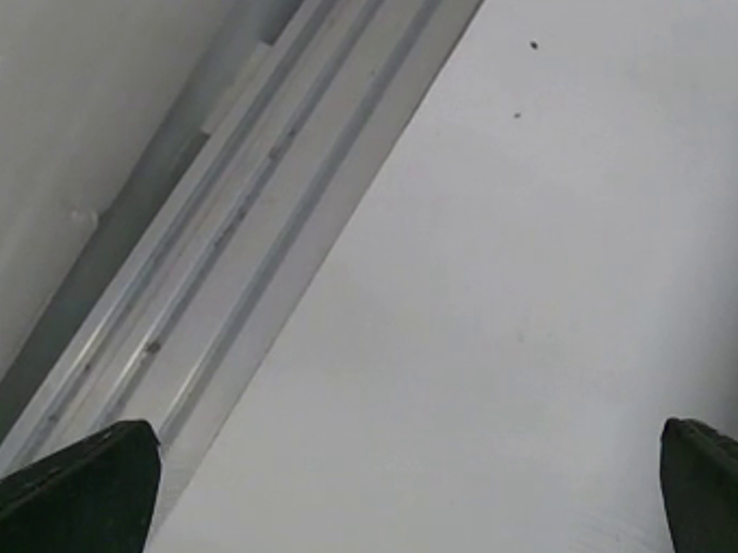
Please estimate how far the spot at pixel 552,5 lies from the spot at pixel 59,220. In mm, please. 291
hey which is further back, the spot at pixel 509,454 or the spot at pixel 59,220 spot at pixel 59,220
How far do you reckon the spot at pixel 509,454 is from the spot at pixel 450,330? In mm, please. 65
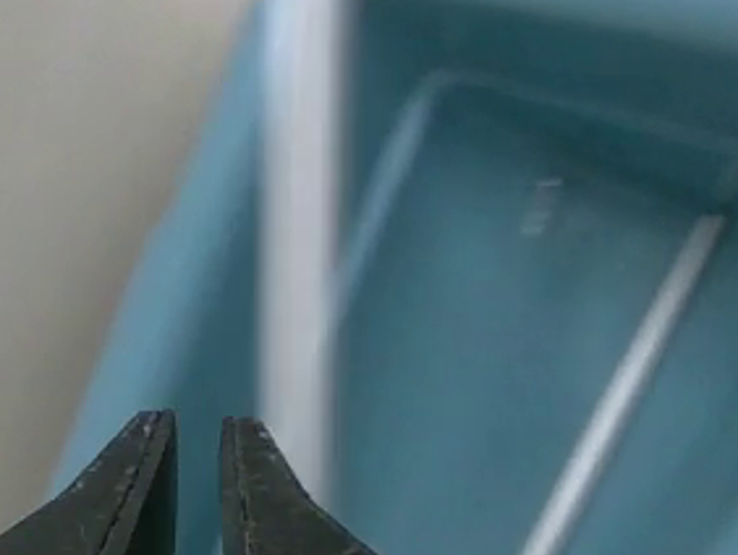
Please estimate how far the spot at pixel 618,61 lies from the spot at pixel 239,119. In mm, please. 75
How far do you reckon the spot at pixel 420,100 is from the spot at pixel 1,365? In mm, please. 119
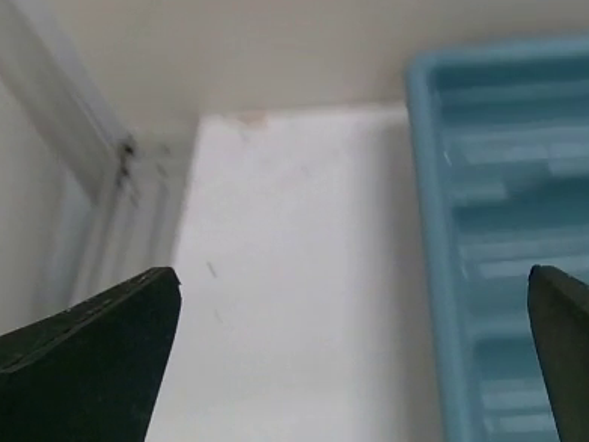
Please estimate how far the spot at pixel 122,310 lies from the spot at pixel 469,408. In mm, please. 271
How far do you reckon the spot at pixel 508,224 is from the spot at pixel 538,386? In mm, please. 136
